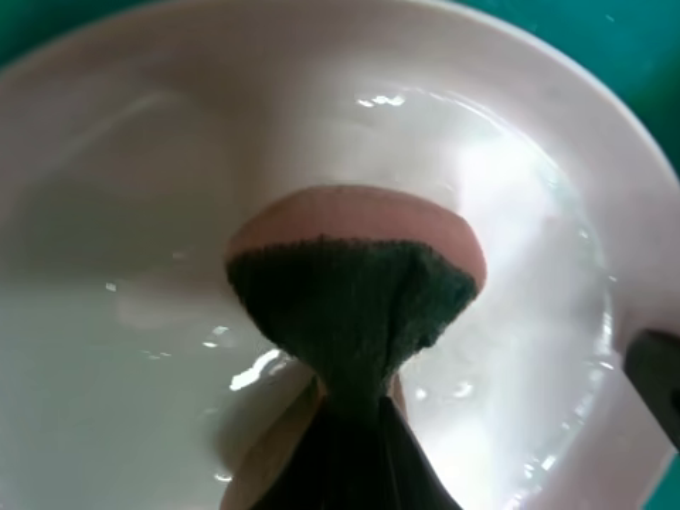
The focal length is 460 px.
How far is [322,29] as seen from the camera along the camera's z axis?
9.0 cm

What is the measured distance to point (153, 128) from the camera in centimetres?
9.3

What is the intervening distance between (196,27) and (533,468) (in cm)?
15.2

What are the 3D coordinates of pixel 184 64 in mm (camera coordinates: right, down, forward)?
(-30, -37, 89)

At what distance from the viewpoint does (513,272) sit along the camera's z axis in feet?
0.379

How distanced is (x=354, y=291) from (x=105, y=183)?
5.6 cm

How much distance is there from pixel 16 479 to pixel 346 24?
0.134 meters

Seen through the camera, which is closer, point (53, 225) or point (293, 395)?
point (53, 225)

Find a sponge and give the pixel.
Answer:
(354, 284)

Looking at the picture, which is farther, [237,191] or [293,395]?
[293,395]

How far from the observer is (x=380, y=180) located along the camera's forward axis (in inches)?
4.05

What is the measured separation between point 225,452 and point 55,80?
3.77 inches

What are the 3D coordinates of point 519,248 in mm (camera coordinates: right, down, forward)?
(45, -2, 114)

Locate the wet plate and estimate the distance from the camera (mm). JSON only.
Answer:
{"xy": [87, 284], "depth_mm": 103}

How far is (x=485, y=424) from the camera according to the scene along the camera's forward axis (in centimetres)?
13.3

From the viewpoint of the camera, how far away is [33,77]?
8.6cm

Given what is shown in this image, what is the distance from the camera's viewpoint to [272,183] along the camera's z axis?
0.100 m

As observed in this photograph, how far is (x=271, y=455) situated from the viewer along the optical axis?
0.396ft
